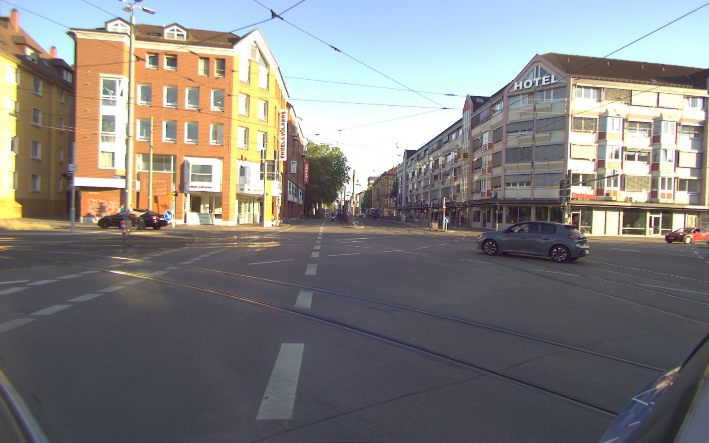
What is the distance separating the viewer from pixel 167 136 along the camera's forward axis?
4191 cm

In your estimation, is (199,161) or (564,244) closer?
(564,244)

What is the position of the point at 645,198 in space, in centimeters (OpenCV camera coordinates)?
(3291, -206, 4078)

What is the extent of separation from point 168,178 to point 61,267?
2952 cm

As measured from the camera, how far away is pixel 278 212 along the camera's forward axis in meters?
46.6

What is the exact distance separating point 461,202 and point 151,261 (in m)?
51.8

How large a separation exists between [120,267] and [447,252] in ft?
36.3

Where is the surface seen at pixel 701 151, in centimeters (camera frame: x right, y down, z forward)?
(3964, -715, 4137)

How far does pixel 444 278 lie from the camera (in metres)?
8.53

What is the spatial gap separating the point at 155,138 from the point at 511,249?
33667mm

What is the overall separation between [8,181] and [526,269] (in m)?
45.5

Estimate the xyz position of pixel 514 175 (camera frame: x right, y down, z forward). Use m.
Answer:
(19.30, -4.71, 42.78)

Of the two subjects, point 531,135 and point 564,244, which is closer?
point 564,244

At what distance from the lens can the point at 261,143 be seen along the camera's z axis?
45.0 metres

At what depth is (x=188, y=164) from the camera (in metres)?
36.2

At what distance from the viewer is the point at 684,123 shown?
136ft

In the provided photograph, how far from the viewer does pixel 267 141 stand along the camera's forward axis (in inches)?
1553

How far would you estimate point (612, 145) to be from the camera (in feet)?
130

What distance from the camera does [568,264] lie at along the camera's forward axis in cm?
1188

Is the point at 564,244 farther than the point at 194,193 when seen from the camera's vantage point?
No

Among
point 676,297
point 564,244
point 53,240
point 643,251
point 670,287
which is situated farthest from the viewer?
point 643,251

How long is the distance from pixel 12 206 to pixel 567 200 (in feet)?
179

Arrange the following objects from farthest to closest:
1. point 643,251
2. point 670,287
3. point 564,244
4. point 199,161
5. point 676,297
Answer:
point 199,161 > point 643,251 > point 564,244 > point 670,287 > point 676,297
